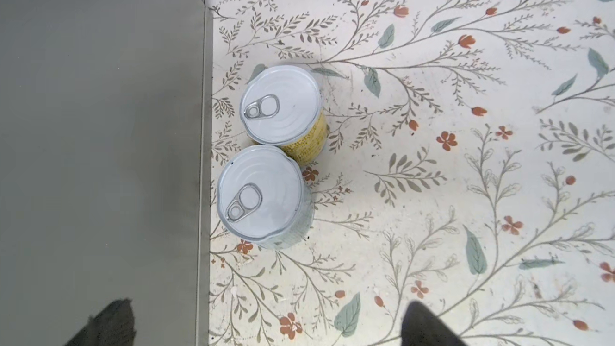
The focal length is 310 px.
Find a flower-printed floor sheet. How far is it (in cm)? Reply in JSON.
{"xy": [515, 178], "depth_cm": 26.0}
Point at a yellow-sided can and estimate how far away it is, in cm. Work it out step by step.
Pixel: (281, 104)
Opposite edges: (269, 144), (309, 73)
Apparent size = sqrt((309 - 269)^2 + (144 - 73)^2) = 81 px
Physical size: about 7.1 cm
Distance from the camera = focal length * physical size / apparent size = 310 * 7.1 / 81 = 27.2 cm
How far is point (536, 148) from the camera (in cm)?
26.4
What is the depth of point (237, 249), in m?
0.302
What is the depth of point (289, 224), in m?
0.238
